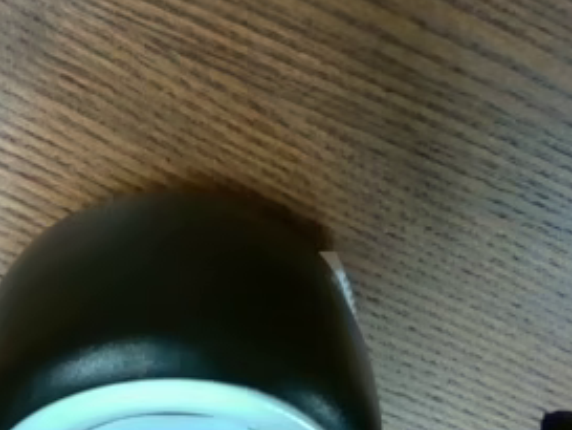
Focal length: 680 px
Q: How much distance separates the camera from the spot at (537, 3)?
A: Approximately 9.8 centimetres.
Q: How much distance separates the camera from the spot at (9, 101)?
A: Approximately 9.4 centimetres.
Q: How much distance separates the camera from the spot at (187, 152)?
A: Approximately 10.1 centimetres.
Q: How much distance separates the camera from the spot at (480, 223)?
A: Approximately 11.2 centimetres.
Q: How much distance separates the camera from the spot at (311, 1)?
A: Approximately 9.3 centimetres.
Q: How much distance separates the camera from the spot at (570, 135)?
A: Approximately 10.7 centimetres.
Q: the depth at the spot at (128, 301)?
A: Approximately 7.7 centimetres.
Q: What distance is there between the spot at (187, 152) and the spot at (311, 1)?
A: Approximately 2.8 centimetres.
